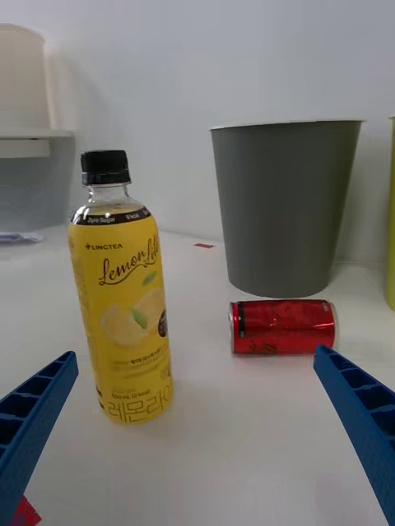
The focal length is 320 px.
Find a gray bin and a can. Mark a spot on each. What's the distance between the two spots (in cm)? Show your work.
Gray bin: at (284, 206), depth: about 39.9 cm
Can: at (282, 326), depth: about 31.2 cm
Gap in the image plane: about 13.4 cm
Depth gap = 39.9 - 31.2 = 8.7 cm
Total distance = sqrt(gap in the image plane^2 + depth gap^2) = sqrt(13.4^2 + 8.7^2) = 16.0 cm
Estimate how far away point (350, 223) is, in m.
0.539
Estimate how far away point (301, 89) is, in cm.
51.5
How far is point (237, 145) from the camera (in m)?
0.389
